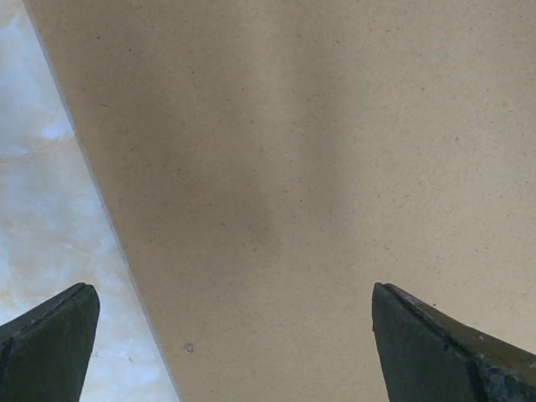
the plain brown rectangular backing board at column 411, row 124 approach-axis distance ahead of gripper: 0.070 m
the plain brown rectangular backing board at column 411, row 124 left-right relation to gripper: right
